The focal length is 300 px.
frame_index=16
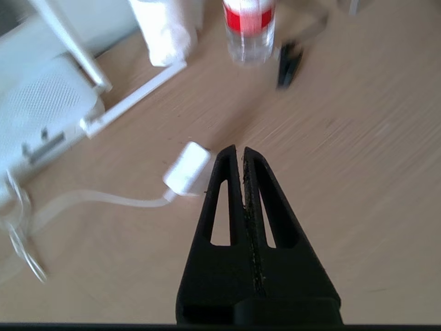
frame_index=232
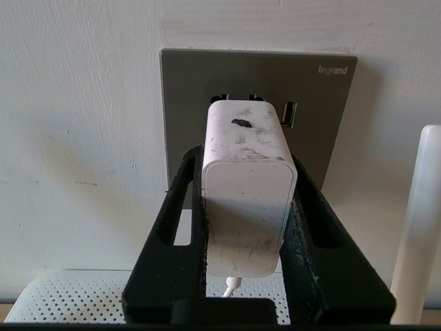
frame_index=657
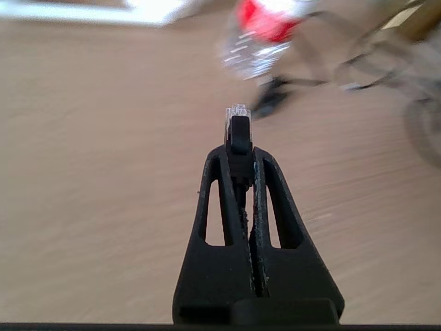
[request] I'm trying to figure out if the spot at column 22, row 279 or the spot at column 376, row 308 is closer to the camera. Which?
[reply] the spot at column 22, row 279
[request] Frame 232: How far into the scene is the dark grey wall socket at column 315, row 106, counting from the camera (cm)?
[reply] 14.7cm
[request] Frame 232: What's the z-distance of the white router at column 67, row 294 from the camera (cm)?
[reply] 19.4cm
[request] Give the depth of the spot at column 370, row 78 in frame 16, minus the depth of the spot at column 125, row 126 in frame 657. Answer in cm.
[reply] 12.2cm
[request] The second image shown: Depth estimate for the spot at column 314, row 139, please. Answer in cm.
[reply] 15.6cm
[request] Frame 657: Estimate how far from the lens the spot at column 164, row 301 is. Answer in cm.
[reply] 23.2cm
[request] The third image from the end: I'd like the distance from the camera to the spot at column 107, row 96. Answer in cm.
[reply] 42.9cm
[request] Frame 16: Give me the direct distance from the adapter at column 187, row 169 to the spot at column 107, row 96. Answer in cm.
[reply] 19.2cm
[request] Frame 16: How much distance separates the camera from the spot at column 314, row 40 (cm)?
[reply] 44.1cm
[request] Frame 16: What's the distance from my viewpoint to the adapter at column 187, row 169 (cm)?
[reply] 32.9cm
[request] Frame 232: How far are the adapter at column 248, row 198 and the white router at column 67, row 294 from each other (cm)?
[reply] 16.6cm
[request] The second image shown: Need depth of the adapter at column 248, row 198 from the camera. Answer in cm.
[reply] 9.7cm
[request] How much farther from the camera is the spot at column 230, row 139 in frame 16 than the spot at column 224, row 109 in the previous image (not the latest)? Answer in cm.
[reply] 27.0cm
